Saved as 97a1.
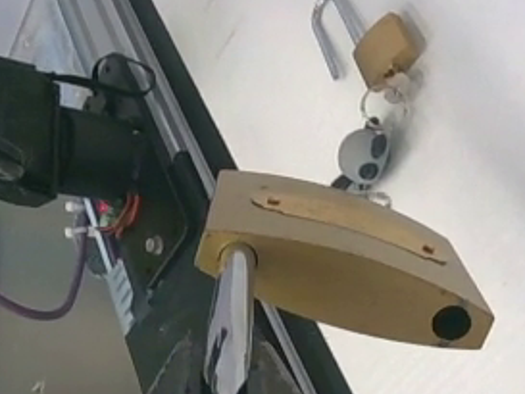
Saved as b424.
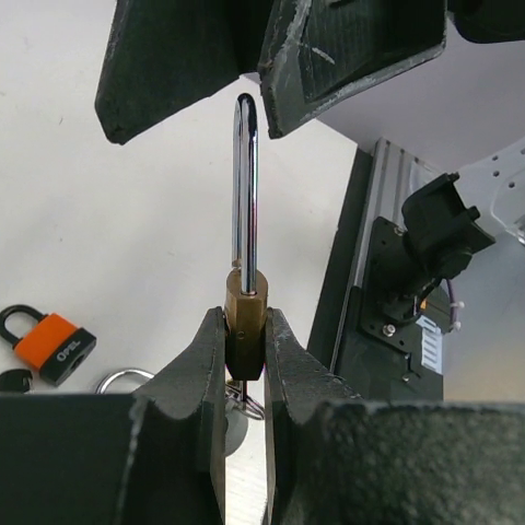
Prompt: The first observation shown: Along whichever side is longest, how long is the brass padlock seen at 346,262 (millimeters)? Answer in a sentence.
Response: The actual length of the brass padlock seen at 346,262 is close to 63 mm.

